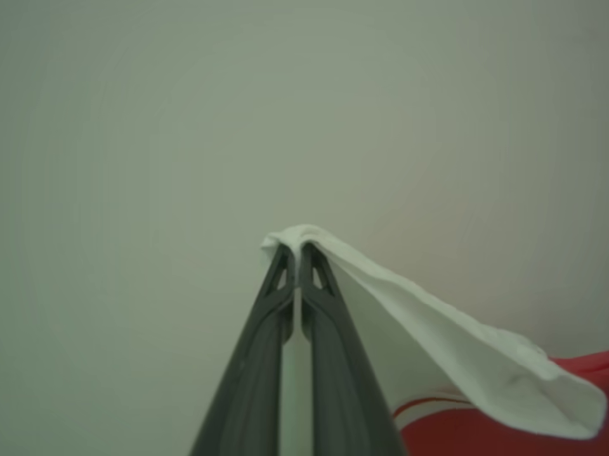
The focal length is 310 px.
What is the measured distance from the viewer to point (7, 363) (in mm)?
270

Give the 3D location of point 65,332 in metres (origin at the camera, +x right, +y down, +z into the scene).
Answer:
(-0.235, 0.103, 0.288)

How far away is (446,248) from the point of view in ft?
1.22

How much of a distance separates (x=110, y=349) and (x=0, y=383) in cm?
9.9

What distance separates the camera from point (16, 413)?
0.890 feet

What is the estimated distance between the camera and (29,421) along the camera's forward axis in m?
0.28

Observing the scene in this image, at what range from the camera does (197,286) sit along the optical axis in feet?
1.07

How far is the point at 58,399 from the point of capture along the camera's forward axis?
28.7 centimetres

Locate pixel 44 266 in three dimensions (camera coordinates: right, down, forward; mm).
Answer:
(-257, 39, 287)

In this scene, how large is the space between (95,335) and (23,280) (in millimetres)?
87

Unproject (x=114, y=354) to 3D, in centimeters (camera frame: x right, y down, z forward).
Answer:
(-19.6, 13.1, 30.8)

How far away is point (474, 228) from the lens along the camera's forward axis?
37.3 centimetres

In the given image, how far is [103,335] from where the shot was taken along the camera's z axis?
30.4 cm

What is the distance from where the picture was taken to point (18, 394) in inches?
10.72

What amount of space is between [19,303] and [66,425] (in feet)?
0.43

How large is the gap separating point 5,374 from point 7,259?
11.0 centimetres

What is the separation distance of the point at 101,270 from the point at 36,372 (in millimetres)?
112

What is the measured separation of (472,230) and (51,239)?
0.46m
